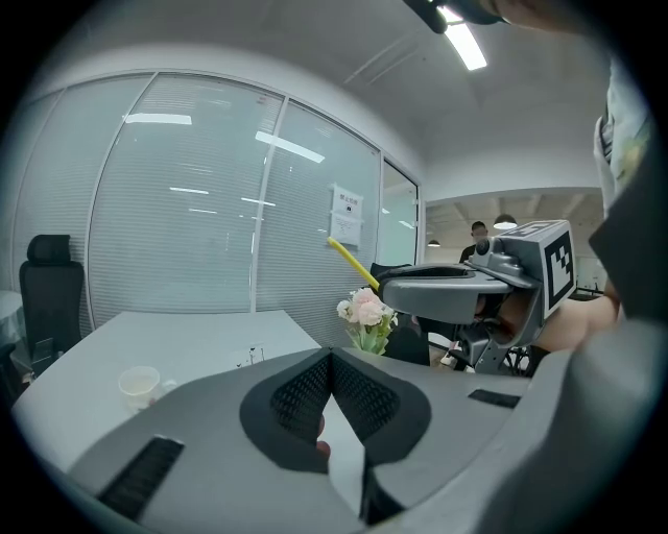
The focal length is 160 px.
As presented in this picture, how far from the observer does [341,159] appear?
122.5 centimetres

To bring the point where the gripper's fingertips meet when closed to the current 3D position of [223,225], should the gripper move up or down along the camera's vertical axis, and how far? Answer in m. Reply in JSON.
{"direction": "up", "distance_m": 0.291}

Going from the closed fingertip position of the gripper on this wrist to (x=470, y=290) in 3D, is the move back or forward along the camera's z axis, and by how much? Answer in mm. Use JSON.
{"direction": "back", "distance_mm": 18}

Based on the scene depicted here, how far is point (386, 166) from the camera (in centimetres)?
161.7

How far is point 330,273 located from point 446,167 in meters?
2.39

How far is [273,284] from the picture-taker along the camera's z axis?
99.4 cm

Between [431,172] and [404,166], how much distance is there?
2.345 feet

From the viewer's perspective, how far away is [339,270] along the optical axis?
1293 mm

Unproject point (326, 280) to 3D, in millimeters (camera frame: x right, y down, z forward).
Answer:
(-66, 107, 1225)

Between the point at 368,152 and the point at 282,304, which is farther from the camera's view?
the point at 368,152

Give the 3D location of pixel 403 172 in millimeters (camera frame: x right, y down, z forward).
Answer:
(893, -1222, 1777)

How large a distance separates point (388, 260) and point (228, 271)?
1531 mm

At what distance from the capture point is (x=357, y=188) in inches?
52.91

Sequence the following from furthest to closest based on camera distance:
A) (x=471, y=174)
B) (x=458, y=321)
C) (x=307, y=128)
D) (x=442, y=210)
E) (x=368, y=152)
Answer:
(x=442, y=210) > (x=471, y=174) > (x=368, y=152) > (x=307, y=128) > (x=458, y=321)

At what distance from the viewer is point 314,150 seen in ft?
3.52

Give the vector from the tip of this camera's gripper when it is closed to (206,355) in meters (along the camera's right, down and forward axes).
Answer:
(-0.459, 0.260, 0.309)

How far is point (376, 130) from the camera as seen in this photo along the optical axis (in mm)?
1440

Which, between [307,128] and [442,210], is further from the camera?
[442,210]

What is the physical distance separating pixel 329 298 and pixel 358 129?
1676 mm

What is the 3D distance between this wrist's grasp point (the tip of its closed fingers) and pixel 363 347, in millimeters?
245

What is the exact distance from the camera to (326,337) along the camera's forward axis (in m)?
1.26

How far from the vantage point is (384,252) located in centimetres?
165.9

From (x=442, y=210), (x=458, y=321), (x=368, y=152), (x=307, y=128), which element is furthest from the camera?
(x=442, y=210)

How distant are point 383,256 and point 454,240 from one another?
3.02m

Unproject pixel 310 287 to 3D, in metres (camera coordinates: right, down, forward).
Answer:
(-0.178, 0.156, 1.150)

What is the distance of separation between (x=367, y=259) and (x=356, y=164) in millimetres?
913

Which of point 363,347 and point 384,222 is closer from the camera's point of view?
point 363,347
